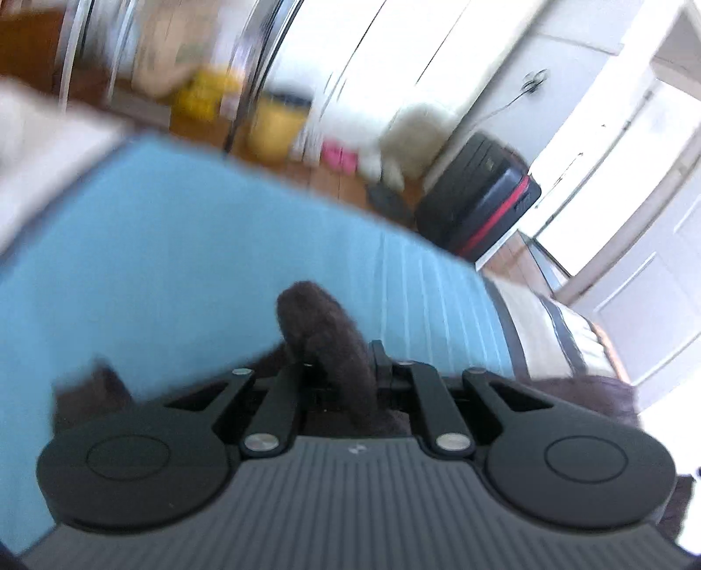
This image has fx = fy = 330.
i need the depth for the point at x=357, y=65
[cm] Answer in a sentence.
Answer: The point at x=357, y=65 sits 129.6 cm from the camera.
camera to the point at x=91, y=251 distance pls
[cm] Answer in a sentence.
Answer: The point at x=91, y=251 is at a depth of 15.9 cm.
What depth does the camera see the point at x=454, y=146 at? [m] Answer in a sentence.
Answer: The z-distance from the camera to the point at x=454, y=146 is 1.616 m.
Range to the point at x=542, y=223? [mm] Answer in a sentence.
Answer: The point at x=542, y=223 sits 2500 mm from the camera.
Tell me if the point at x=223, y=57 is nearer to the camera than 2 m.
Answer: yes
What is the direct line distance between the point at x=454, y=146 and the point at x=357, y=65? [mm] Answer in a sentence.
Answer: A straight line from the point at x=454, y=146 to the point at x=357, y=65 would be 671 mm long.
